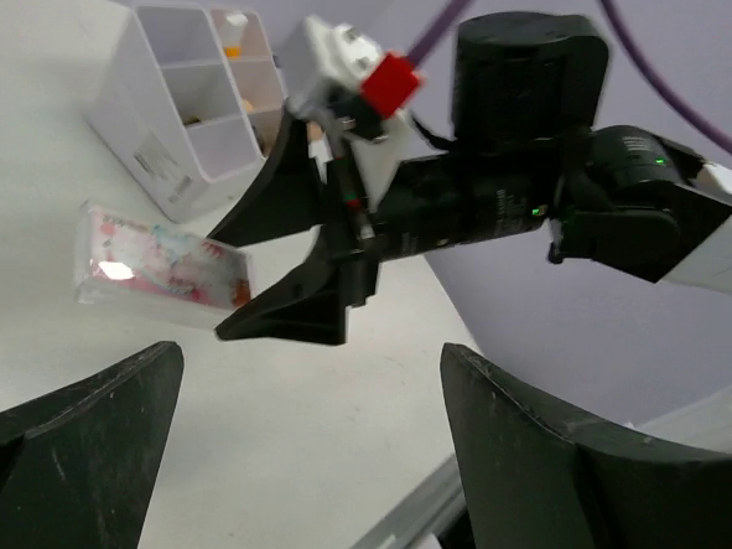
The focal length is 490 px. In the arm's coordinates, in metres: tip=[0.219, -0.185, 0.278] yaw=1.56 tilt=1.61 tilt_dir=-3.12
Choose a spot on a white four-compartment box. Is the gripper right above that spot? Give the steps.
White four-compartment box: pixel (209, 144)
Going straight down, the gripper lands at: (48, 542)
Gap right in the picture: about -0.001 m
Gap up in the picture: about 0.357 m
Picture right, in the arm's axes = (cos(yaw), sin(yaw)) = (cos(1.56), sin(1.56)) = (0.011, 1.000)
Picture up, in the arm's axes = (-sin(yaw), cos(yaw)) = (-1.000, 0.011)
Move = gap right * picture right + gap up * picture up = -0.001 * (0.011, 1.000) + 0.357 * (-1.000, 0.011) = (-0.357, 0.003) m
Goal = tip + move = (0.219, -0.185) + (-0.357, 0.003) = (-0.138, -0.182) m
Length of the move = sqrt((-0.357)^2 + 0.003^2) = 0.357 m
Lined up (within 0.02 m)? 0.357 >= 0.02, so no
